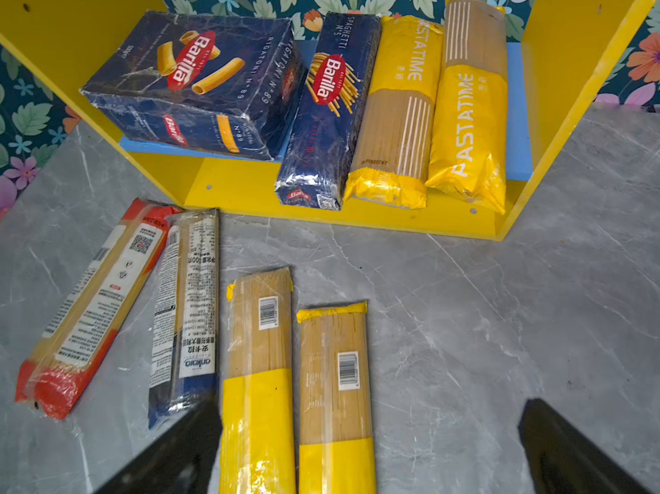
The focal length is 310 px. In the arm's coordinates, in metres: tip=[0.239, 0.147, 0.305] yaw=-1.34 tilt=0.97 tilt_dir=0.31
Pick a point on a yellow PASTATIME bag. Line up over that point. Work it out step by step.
Yellow PASTATIME bag: at (389, 164)
Spot straight below the gripper: (394, 416)
Gap right in the image ~ 0.012 m
Gap up in the image ~ 0.193 m
Image right, in the arm's axes = (cos(yaw), sin(yaw)) = (cos(-1.34), sin(-1.34)) = (0.229, -0.973)
Image up, in the arm's axes = (-sin(yaw), cos(yaw)) = (0.973, 0.229)
Move = gap right * image right + gap up * image up = 0.012 * (0.229, -0.973) + 0.193 * (0.973, 0.229) = (0.191, 0.033) m
Goal = tip + move = (0.239, 0.147) + (0.191, 0.033) = (0.430, 0.180) m
Length of the move = sqrt(0.191**2 + 0.033**2) = 0.194 m
Lined up already (within 0.02 m)? 0.194 >= 0.02, so no
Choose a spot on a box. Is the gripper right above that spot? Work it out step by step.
Box: at (198, 83)
Spot straight below the gripper: (394, 416)
Gap right in the image ~ -0.183 m
Gap up in the image ~ 0.287 m
Image right, in the arm's axes = (cos(yaw), sin(yaw)) = (cos(-1.34), sin(-1.34)) = (0.229, -0.973)
Image up, in the arm's axes = (-sin(yaw), cos(yaw)) = (0.973, 0.229)
Move = gap right * image right + gap up * image up = -0.183 * (0.229, -0.973) + 0.287 * (0.973, 0.229) = (0.237, 0.244) m
Goal = tip + move = (0.239, 0.147) + (0.237, 0.244) = (0.476, 0.391) m
Length of the move = sqrt(0.237**2 + 0.244**2) = 0.340 m
Lined up (within 0.02 m)? 0.340 >= 0.02, so no
